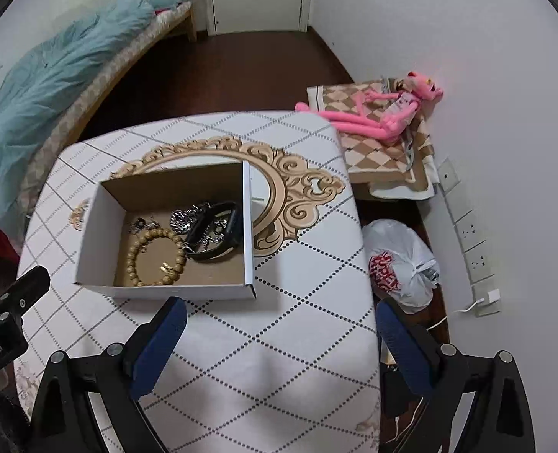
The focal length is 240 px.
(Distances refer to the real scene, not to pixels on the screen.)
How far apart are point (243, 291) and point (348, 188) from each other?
0.633 ft

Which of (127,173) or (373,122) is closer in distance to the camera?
(127,173)

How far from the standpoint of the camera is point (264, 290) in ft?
0.78

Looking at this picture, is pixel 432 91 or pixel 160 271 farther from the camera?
pixel 432 91

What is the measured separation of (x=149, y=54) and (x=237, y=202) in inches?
89.60

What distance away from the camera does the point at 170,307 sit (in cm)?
9.5

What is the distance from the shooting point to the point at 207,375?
194 mm

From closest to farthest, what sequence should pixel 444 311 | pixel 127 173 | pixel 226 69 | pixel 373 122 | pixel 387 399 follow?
pixel 127 173
pixel 387 399
pixel 444 311
pixel 373 122
pixel 226 69

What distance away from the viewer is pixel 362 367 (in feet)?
0.66

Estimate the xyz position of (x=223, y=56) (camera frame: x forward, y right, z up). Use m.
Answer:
(1.359, -0.408, 1.240)

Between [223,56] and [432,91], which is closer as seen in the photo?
[432,91]

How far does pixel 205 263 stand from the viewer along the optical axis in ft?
0.81

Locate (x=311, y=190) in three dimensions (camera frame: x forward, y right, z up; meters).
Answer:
(0.294, 0.041, 0.046)

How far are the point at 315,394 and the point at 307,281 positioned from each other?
122 mm

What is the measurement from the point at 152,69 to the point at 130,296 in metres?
1.87

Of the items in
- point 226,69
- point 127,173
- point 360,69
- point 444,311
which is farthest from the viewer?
point 226,69

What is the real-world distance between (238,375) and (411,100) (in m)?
0.76

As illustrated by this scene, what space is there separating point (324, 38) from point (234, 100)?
1.06 m

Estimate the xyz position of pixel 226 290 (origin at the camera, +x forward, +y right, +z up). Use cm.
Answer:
(18.3, -4.3, -5.1)

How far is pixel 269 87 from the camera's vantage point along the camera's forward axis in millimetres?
1142

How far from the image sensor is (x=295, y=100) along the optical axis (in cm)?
109.0

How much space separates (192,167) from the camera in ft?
0.72

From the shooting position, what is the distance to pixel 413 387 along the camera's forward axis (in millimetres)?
64
